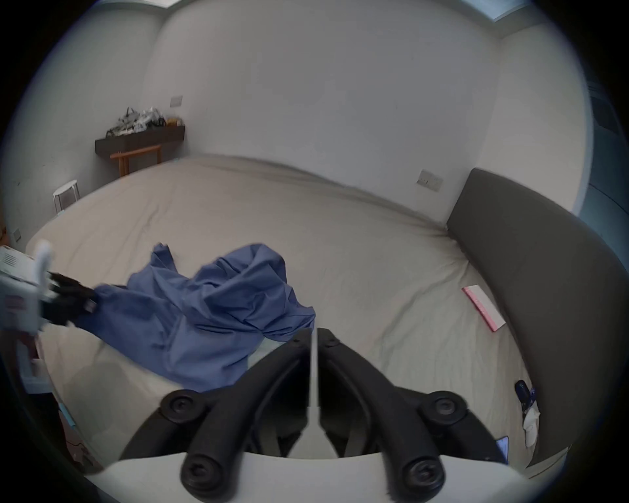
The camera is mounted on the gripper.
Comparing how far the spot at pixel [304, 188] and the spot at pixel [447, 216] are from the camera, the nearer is the spot at pixel [304, 188].
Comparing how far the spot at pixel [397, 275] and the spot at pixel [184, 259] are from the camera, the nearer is the spot at pixel [184, 259].
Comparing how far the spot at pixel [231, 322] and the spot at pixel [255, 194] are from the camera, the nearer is the spot at pixel [231, 322].
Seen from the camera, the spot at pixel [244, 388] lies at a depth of 0.054 meters.
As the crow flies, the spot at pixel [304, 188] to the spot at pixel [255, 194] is 0.283 meters.
